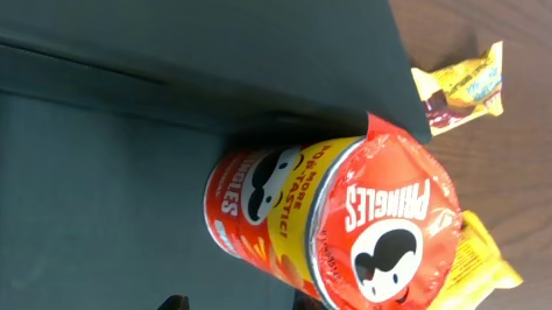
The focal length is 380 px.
Planning a pinch grasp: is the can narrower than the 0.1 metres finger gap?
=> yes
Tell me which of the yellow packet seen at [459, 90] and the can is more distant from the lens.
=> yellow packet
How long is the can (meters)? Leave out the unit.
=> 0.102
